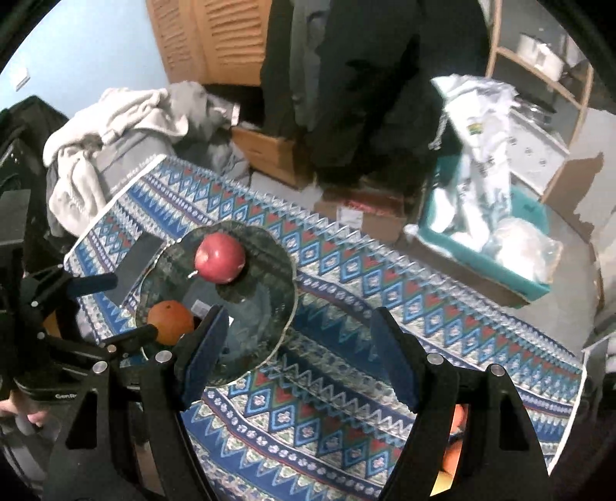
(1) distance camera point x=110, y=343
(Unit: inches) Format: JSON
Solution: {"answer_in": 4.7}
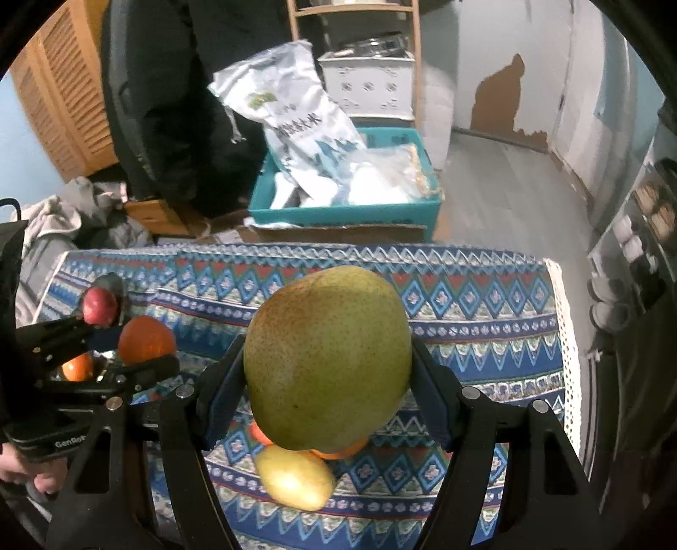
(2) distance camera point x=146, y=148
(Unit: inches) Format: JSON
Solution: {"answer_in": 17.9}
